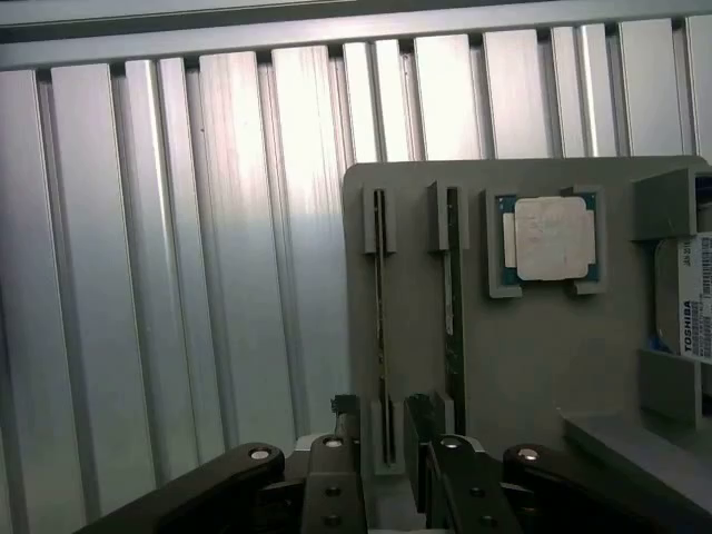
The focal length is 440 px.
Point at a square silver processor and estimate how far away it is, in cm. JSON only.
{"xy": [554, 236], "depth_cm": 22.7}
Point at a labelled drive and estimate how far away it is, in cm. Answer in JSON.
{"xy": [695, 300], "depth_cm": 20.9}
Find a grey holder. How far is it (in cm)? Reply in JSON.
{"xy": [534, 356], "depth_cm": 24.0}
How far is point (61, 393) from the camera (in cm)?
23.5
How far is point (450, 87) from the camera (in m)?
0.245
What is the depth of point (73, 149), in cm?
23.6
